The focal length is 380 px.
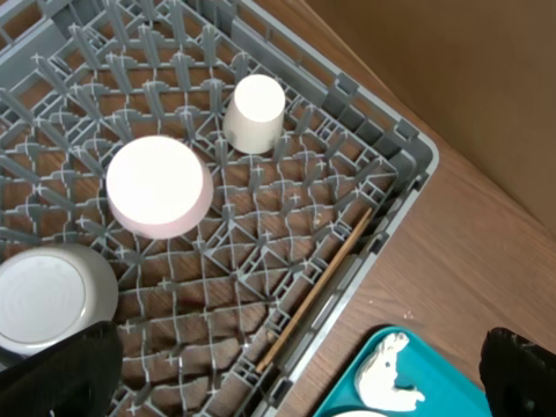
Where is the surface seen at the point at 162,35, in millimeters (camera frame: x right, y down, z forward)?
(-162, -245, 542)

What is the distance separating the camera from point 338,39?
59.7cm

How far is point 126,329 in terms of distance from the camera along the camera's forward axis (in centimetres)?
44.1

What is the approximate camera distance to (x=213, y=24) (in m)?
0.545

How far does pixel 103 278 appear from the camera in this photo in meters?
0.399

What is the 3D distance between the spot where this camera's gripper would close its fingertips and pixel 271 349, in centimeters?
38.8

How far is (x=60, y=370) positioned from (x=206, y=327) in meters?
0.403

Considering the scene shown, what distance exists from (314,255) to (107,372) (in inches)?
16.17

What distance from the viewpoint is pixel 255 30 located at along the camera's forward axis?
50.0 centimetres

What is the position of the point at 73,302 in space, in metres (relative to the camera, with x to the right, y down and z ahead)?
(-0.193, 0.090, 0.368)

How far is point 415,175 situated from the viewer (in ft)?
1.557

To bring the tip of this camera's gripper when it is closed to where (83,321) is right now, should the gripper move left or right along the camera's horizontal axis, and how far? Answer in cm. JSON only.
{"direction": "left", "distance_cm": 18.9}

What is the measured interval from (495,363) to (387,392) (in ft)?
1.391

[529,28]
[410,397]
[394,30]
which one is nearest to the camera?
[529,28]

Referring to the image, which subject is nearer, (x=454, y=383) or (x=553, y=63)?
(x=553, y=63)

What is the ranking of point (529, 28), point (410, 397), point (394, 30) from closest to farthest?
point (529, 28), point (410, 397), point (394, 30)

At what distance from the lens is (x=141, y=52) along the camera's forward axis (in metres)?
0.534

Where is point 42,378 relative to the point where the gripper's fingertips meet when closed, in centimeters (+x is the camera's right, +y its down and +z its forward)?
(-4.8, -0.3, -2.5)

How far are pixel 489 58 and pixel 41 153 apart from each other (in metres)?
0.557

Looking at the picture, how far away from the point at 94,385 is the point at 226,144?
0.412 m

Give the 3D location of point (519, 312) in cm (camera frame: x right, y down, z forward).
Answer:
(36.2, 15.6, 53.7)

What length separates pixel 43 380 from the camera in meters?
0.070

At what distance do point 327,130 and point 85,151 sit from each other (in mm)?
312

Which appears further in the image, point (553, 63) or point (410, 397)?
point (410, 397)

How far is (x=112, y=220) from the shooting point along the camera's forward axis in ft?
1.558

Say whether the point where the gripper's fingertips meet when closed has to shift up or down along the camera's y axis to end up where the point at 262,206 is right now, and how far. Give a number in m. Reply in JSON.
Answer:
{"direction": "up", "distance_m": 0.036}

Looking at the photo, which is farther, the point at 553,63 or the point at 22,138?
the point at 22,138
